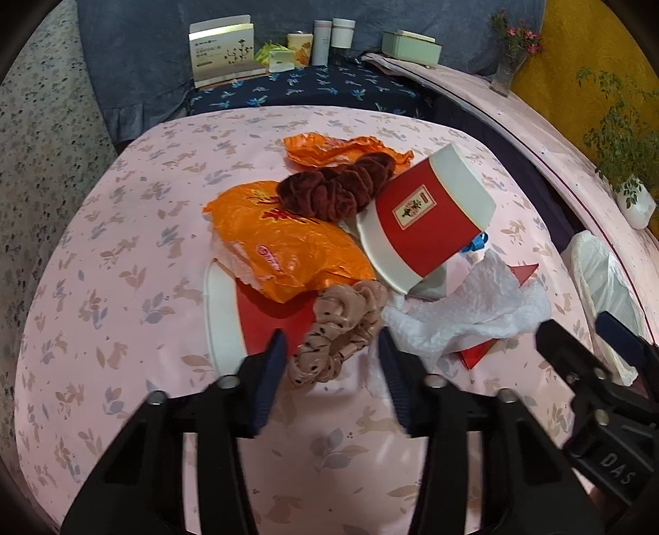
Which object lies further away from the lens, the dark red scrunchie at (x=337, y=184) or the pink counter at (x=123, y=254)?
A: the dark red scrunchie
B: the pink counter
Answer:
B
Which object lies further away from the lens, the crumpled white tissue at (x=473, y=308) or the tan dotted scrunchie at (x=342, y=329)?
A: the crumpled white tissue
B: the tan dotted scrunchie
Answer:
A
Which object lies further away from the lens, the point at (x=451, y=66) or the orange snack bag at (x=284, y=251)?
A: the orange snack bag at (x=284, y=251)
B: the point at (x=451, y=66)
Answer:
B
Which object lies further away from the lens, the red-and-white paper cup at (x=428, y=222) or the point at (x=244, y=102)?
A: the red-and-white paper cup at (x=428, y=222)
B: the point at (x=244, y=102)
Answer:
B
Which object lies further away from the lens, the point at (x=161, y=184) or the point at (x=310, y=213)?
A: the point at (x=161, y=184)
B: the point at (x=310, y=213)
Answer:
A
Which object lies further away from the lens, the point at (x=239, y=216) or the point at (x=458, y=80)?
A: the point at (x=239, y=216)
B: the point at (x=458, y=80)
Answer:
B
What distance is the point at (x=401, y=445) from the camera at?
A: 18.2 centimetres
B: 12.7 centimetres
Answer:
B
